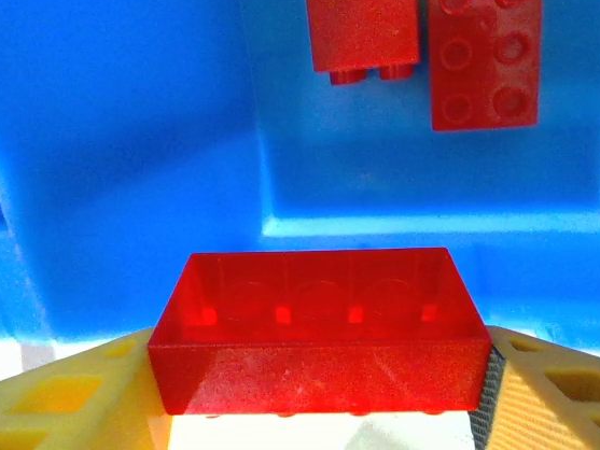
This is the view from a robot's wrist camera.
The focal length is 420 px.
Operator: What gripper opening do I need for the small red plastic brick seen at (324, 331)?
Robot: 3.2cm
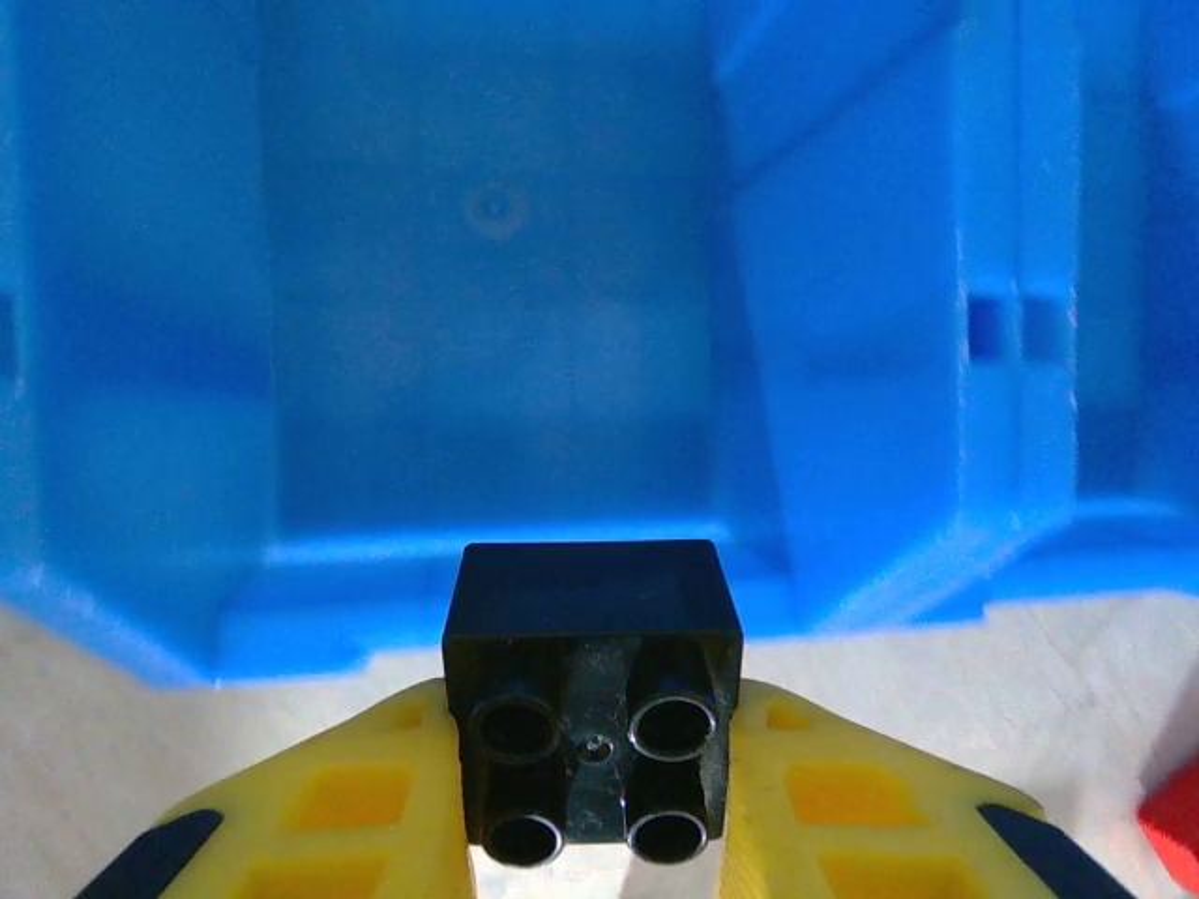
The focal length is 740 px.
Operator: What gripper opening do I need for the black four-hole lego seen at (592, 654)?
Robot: 3.1cm
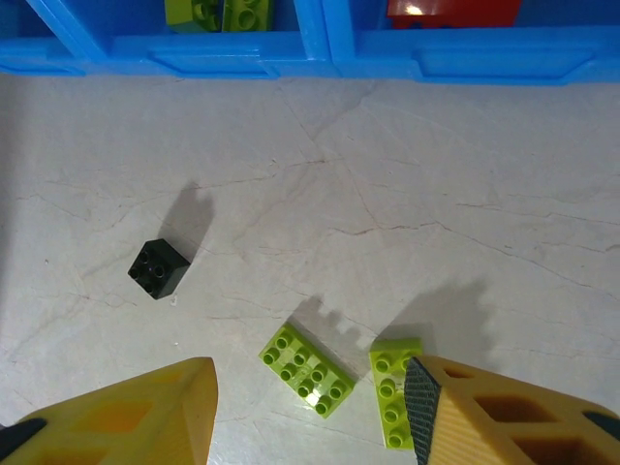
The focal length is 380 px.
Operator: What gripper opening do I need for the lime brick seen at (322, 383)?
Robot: 3.2cm
